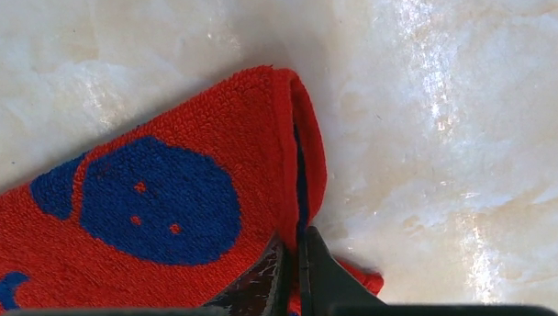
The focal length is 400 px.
Query: What's the spatial distance between pixel (351, 115) and pixel (41, 223)? In inches, please.
Result: 4.6 inches
Query: What's the spatial distance between pixel (51, 125) and pixel (172, 51)? In inches, please.
Result: 2.0 inches
Query: What's the spatial distance between pixel (422, 273) and pixel (340, 231)? In inches, please.
Result: 1.6 inches
Query: does pixel (422, 273) exceed 3 inches in distance from the camera
Result: Yes
Query: delta depth pixel (41, 223) vs pixel (351, 115)? In inches, please.
Result: 0.9 inches
Query: Give me the range from the camera to pixel (265, 118). In inches, please.
Result: 4.9 inches
